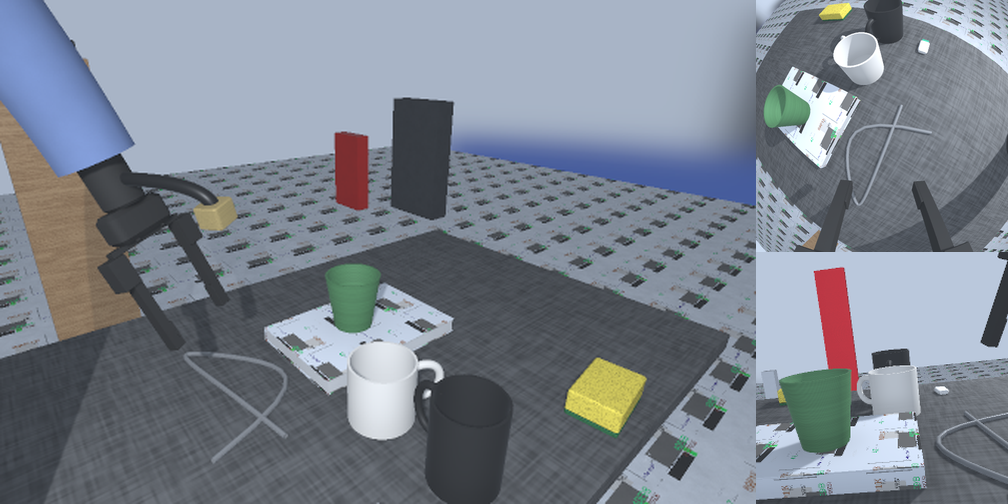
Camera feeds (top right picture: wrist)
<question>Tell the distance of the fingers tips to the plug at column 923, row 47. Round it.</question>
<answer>Looks like 11 inches.</answer>
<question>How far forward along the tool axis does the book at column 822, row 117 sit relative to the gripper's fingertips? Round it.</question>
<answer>5 inches from the fingertips.</answer>
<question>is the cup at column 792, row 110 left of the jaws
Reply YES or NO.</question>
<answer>YES.</answer>
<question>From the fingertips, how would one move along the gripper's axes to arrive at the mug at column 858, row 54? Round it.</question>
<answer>To get to the mug at column 858, row 54: 2 inches to the left, 7 inches up and 7 inches forward.</answer>
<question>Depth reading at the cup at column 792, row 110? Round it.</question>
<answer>8 inches.</answer>
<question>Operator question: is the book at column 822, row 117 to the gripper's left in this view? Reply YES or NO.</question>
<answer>YES.</answer>
